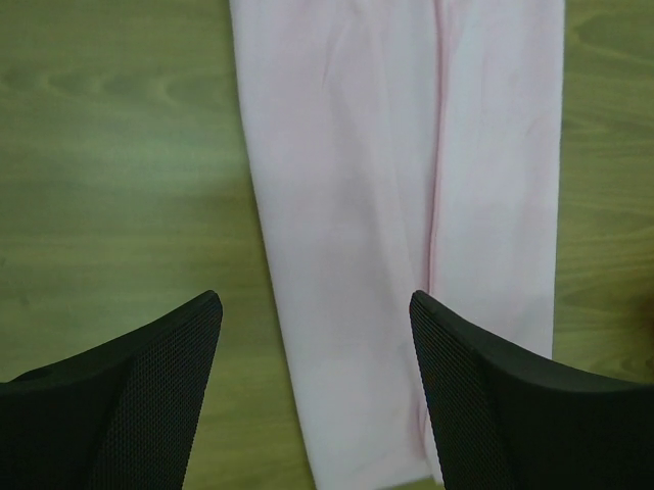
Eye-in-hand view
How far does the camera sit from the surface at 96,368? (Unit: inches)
3.1 inches

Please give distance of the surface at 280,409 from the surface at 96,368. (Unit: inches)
9.3 inches

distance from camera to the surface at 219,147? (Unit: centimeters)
25.6 centimeters

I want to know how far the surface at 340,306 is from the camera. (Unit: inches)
11.5 inches

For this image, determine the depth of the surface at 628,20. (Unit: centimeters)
31.1 centimeters

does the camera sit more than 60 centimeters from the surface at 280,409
nope

